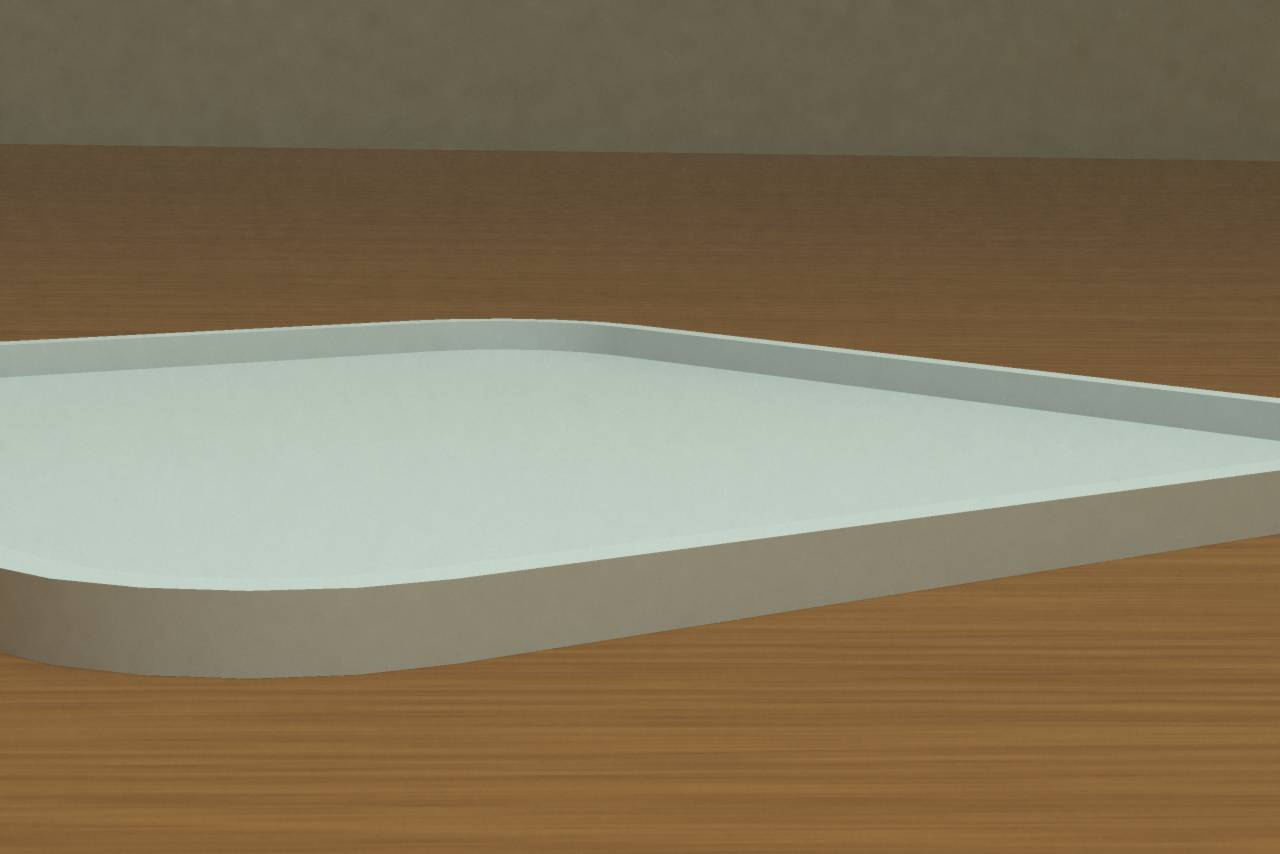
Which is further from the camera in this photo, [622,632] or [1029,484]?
[1029,484]

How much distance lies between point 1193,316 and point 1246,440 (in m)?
0.373

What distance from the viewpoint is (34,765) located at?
0.270 metres

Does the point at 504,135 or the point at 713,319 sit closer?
the point at 713,319

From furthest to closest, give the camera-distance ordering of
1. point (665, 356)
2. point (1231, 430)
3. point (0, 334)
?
point (0, 334) > point (665, 356) > point (1231, 430)

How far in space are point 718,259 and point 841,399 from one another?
1.973 feet

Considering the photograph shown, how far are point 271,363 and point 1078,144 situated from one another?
351.4cm

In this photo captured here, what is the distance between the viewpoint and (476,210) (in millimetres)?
1706

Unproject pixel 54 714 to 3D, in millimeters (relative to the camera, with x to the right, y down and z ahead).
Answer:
(-66, 33, 292)

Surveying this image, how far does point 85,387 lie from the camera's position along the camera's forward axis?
596 mm

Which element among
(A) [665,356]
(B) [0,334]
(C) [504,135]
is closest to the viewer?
(A) [665,356]

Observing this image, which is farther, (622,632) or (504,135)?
(504,135)

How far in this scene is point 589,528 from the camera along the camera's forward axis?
1.337ft

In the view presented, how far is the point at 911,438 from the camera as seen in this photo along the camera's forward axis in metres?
0.525

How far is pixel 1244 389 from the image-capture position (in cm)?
65.8

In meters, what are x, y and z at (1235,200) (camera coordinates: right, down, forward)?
(0.493, -0.188, 2.132)

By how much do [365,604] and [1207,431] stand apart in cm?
27.7

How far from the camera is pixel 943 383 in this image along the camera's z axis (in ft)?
1.971

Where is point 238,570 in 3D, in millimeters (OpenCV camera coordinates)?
(-57, 20, 366)

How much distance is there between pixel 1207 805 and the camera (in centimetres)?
26.1

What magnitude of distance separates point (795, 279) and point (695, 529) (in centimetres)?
65.8

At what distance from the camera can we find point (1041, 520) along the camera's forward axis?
1.282 feet

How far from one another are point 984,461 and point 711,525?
9.7 cm
